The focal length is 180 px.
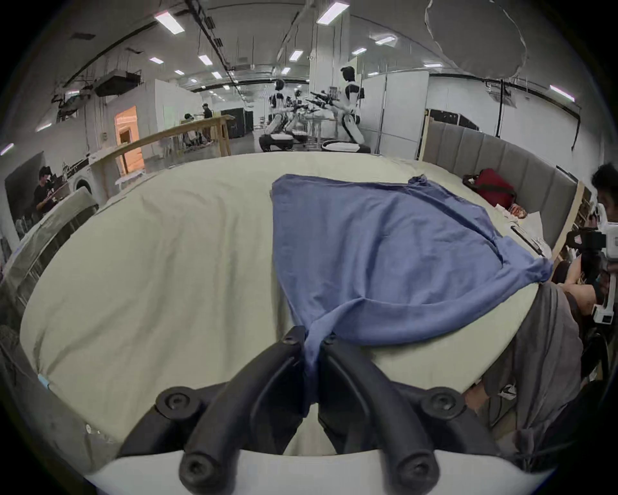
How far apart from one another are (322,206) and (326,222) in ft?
0.194

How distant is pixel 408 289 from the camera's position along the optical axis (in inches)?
7.68

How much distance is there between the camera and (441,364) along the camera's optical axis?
0.405ft

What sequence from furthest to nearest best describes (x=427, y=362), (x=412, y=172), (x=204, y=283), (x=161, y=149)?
(x=161, y=149) → (x=412, y=172) → (x=204, y=283) → (x=427, y=362)

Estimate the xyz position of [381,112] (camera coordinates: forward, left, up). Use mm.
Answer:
(2648, -1362, 2534)

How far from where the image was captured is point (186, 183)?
514 mm

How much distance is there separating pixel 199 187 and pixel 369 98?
4.056 meters

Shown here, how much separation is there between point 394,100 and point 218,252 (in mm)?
3617

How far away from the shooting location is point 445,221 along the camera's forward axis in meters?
0.338

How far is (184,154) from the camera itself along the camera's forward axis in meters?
4.583

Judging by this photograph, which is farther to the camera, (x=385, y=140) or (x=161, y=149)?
(x=161, y=149)

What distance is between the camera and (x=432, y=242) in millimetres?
271

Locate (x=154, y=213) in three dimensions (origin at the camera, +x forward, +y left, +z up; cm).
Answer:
(34.0, 38.1, 8.5)

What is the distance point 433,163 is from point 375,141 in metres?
2.595

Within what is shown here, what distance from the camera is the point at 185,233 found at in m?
0.272

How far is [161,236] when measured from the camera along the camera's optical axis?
0.872ft

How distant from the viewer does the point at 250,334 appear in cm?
15.1

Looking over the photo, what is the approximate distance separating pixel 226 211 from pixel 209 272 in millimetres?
166

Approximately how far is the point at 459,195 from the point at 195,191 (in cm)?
94.4

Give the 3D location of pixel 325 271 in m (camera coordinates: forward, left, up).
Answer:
(0.214, -0.019, -0.028)

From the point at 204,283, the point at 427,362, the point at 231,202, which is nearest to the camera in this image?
the point at 427,362

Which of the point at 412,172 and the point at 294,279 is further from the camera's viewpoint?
the point at 412,172

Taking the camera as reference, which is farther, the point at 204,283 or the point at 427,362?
the point at 204,283
